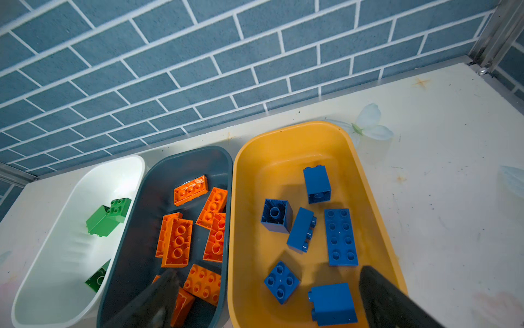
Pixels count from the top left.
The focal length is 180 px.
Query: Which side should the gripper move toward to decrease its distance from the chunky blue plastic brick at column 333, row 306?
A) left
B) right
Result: B)
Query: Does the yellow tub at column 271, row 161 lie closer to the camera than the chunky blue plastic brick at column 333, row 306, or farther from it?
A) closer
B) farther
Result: B)
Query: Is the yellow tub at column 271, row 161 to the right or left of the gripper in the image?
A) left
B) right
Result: B)
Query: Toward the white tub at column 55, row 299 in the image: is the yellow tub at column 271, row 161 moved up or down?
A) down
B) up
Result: A)
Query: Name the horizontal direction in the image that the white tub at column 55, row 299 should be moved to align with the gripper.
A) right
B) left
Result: A)
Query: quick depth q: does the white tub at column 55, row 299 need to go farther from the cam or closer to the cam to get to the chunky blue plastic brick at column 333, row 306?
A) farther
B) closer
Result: B)
